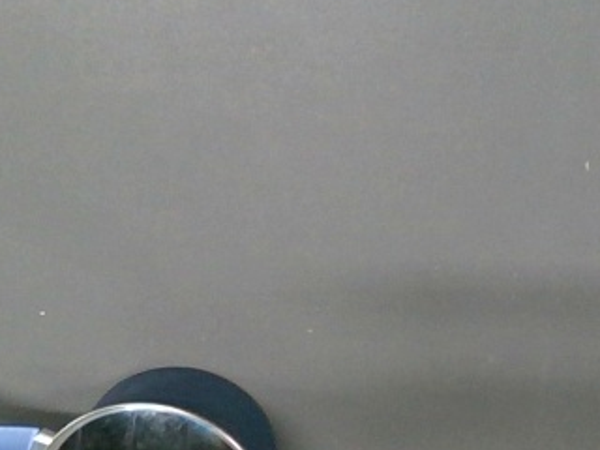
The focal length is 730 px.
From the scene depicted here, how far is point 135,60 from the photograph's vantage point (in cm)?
53.6

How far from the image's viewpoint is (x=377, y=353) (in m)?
0.558

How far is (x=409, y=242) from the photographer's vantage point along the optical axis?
1.771 ft

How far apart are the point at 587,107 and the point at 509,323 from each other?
0.168m

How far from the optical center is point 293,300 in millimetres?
557

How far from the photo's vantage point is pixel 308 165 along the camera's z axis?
1.761ft

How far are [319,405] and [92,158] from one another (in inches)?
9.98

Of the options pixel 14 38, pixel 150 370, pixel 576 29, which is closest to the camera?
pixel 576 29

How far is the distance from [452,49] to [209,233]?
0.220m

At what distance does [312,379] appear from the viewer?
1.861 feet

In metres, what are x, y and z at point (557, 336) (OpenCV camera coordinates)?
(0.199, 0.086, 0.542)

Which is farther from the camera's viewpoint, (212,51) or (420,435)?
(420,435)

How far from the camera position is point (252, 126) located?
0.536m

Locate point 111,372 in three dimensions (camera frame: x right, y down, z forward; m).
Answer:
(-0.149, 0.117, 0.582)

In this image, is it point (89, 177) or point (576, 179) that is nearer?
point (576, 179)

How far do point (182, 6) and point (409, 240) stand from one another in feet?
0.746

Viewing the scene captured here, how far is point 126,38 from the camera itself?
0.534m

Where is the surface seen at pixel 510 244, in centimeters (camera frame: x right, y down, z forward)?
(15.7, 1.5, 53.2)

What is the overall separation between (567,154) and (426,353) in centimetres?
18.1

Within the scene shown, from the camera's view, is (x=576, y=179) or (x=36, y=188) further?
(x=36, y=188)

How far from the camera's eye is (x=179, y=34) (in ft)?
1.738

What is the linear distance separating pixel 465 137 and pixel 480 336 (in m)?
0.152

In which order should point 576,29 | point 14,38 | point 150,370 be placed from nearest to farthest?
point 576,29, point 14,38, point 150,370
